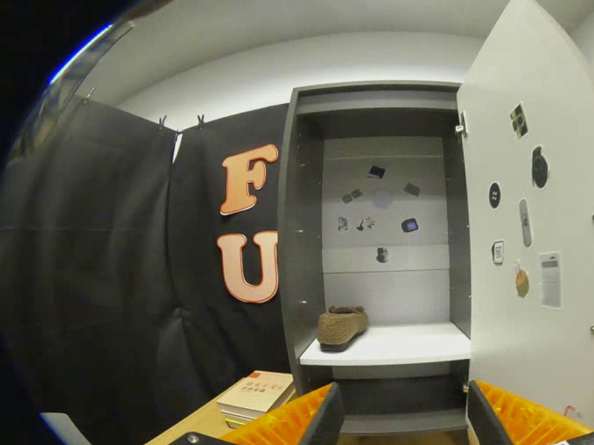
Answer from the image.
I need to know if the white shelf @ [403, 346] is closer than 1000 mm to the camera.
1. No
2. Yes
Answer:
2
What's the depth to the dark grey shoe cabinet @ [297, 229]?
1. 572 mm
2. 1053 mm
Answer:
1
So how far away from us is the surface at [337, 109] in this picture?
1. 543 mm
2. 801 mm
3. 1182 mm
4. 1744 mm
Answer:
1
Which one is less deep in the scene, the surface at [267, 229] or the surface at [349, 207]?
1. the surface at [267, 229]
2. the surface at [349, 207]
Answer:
2
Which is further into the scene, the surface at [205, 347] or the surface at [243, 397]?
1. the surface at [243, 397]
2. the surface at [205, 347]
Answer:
2
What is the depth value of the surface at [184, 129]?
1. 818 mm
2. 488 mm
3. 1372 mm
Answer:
3
